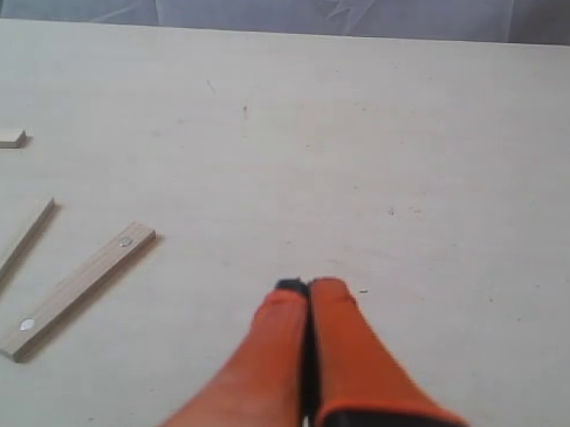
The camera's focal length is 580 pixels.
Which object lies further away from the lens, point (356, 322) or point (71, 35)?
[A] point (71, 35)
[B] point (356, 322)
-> [A]
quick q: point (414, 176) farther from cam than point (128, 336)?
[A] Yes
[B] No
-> [A]
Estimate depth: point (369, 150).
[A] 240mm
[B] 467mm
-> [B]
